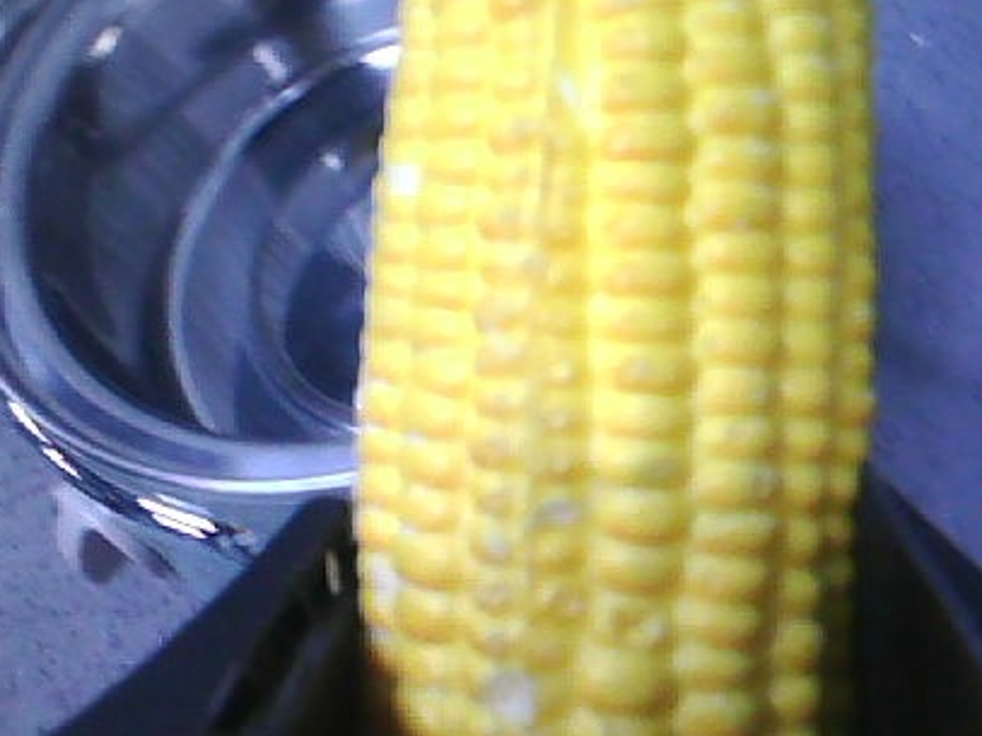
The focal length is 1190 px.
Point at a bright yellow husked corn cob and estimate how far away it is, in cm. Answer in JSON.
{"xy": [616, 380], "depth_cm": 9.2}
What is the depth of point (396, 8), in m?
0.429
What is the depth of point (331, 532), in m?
0.103
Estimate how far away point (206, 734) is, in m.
0.073
